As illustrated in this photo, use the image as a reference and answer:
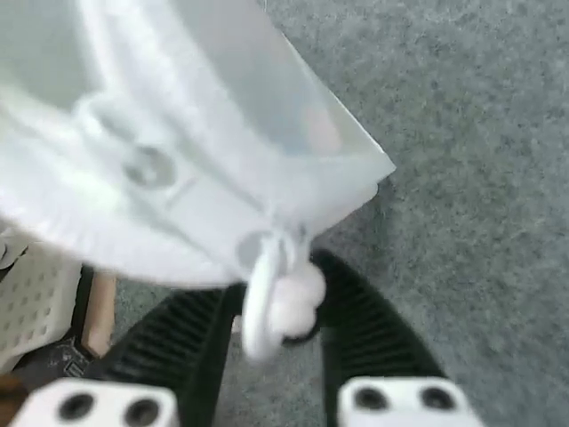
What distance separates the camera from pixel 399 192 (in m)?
0.23

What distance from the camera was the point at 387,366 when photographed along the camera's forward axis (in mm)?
86

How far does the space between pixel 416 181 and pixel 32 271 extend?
0.22m

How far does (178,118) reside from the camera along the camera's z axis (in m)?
0.08

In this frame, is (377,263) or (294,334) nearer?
(294,334)

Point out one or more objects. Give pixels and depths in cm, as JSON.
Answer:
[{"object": "pouch", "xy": [178, 116], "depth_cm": 8.3}]

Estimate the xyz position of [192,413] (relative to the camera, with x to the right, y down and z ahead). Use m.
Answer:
(-0.018, 0.041, 0.081)

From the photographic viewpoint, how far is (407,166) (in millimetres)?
233

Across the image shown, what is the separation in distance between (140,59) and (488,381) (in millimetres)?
231

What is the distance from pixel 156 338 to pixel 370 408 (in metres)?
0.05

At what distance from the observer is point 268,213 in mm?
97

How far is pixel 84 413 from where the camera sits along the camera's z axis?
0.07 meters

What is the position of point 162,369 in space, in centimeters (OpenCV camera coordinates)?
(-2.5, 3.4, 8.6)

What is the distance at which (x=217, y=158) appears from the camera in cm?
8.8

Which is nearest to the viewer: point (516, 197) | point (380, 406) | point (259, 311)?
point (380, 406)

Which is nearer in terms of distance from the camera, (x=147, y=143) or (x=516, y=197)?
(x=147, y=143)

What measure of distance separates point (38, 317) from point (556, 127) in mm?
307

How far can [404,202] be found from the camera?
231 millimetres
